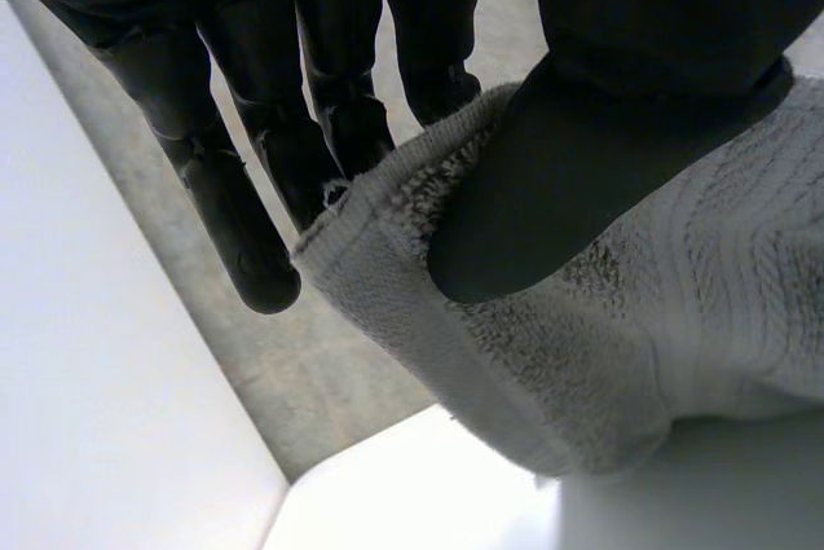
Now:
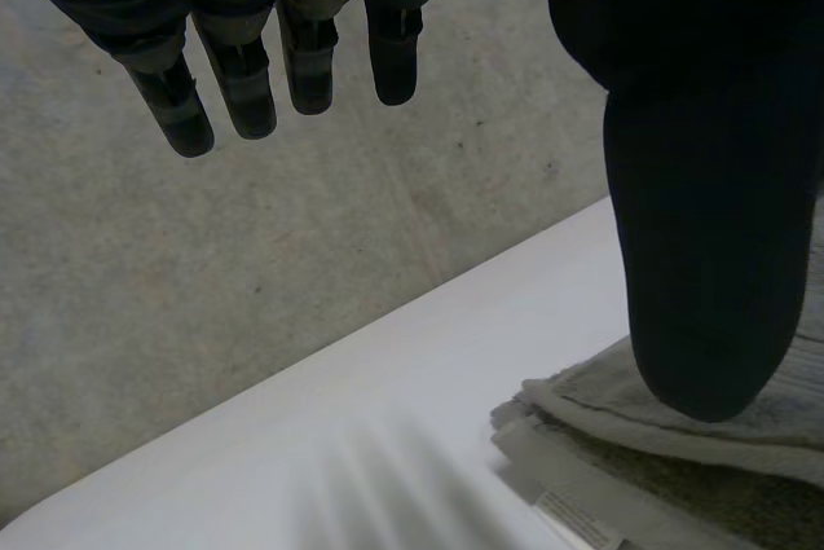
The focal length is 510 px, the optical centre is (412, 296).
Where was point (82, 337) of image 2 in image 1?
[351, 324]
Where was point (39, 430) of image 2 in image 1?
[319, 402]
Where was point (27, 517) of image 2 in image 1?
[313, 473]
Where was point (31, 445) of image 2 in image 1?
[313, 415]
